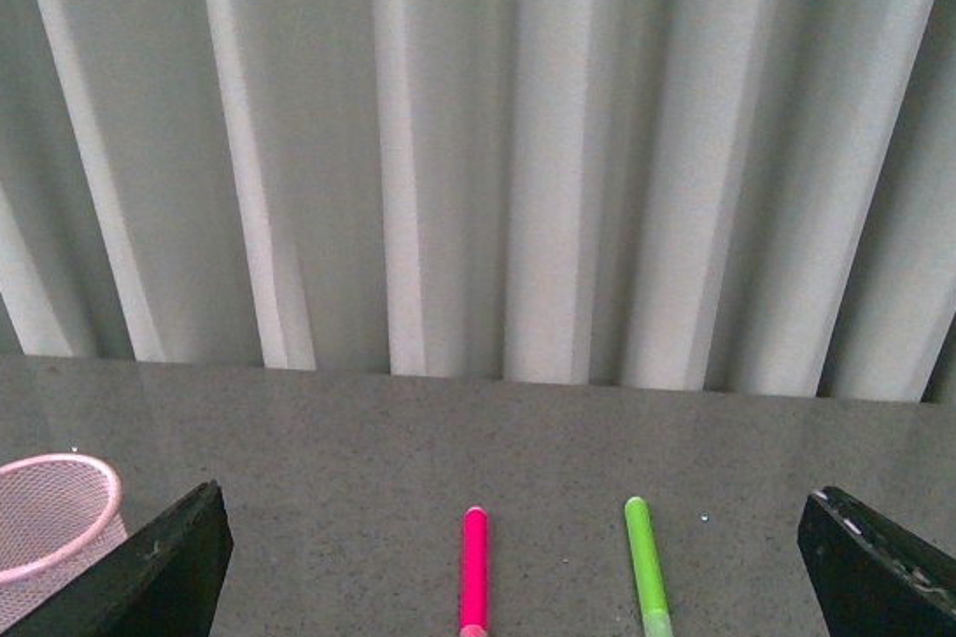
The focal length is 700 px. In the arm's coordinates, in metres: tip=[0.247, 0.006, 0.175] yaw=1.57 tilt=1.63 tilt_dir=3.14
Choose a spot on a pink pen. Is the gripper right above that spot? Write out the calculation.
Pink pen: at (473, 559)
Spot straight below the gripper: below the picture
Error right in the picture ≈ 0.002 m
Error up in the picture ≈ 0.248 m
Picture right, in the arm's axes = (cos(yaw), sin(yaw)) = (cos(1.57), sin(1.57)) = (0.001, 1.000)
Picture up, in the arm's axes = (-sin(yaw), cos(yaw)) = (-1.000, 0.001)
Move = error right * picture right + error up * picture up = 0.002 * (0.001, 1.000) + 0.248 * (-1.000, 0.001) = (-0.248, 0.002) m
New position = tip + move = (0.247, 0.006) + (-0.248, 0.002) = (-0.001, 0.008) m
Length of the move = sqrt((-0.248)^2 + 0.002^2) = 0.248 m
Lined up (within 0.02 m)? 0.248 >= 0.02, so no
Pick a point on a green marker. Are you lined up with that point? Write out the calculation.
Green marker: at (641, 538)
Spot straight below the gripper: below the picture
Error right in the picture ≈ 0.111 m
Error up in the picture ≈ 0.265 m
Picture right, in the arm's axes = (cos(yaw), sin(yaw)) = (cos(1.57), sin(1.57)) = (0.001, 1.000)
Picture up, in the arm's axes = (-sin(yaw), cos(yaw)) = (-1.000, 0.001)
Move = error right * picture right + error up * picture up = 0.111 * (0.001, 1.000) + 0.265 * (-1.000, 0.001) = (-0.265, 0.111) m
New position = tip + move = (0.247, 0.006) + (-0.265, 0.111) = (-0.018, 0.117) m
Length of the move = sqrt((-0.265)^2 + 0.111^2) = 0.287 m
Lined up (within 0.02 m)? 0.287 >= 0.02, so no
